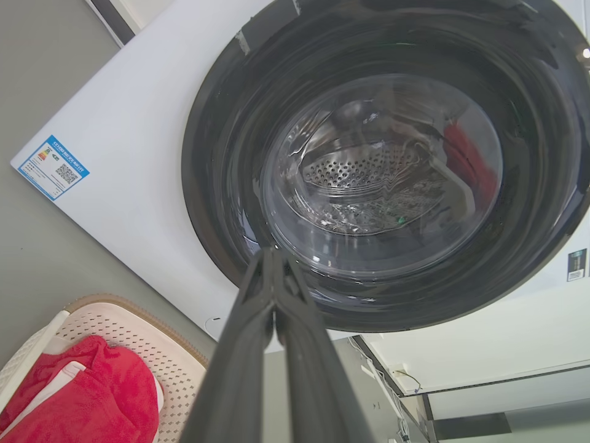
Q: Where in the image do you see the basket, and how far from the camera (in centimetres)?
A: (131, 332), 40.2cm
